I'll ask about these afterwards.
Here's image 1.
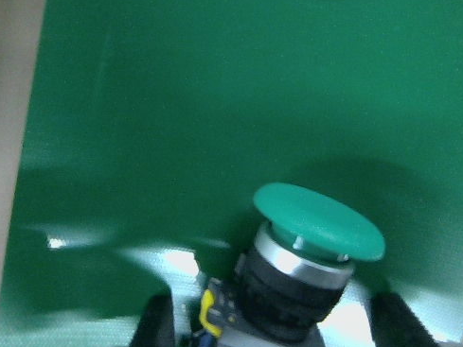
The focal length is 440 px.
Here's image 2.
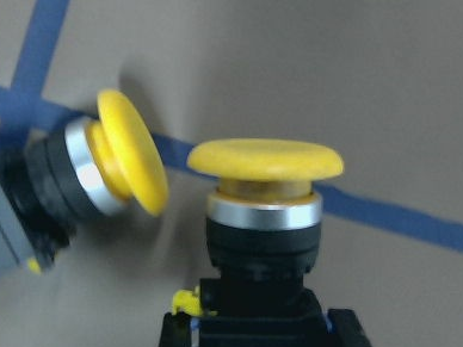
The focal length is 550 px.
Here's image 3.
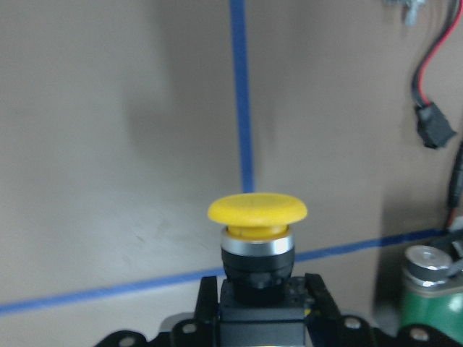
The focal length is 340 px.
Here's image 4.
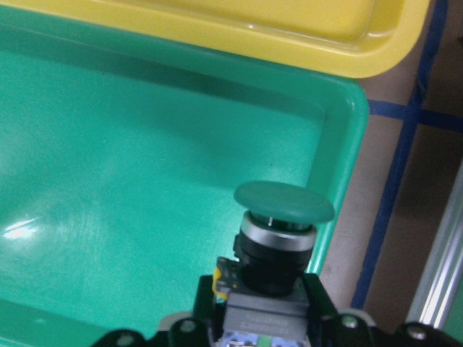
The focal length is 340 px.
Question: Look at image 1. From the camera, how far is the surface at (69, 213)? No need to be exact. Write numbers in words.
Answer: Five inches.

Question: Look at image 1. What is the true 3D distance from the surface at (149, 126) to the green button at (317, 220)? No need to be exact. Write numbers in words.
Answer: Two inches.

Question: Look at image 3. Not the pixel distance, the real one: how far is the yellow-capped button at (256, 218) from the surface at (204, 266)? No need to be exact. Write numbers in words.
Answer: Six inches.

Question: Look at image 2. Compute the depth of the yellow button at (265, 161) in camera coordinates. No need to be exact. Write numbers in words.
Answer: Five inches.

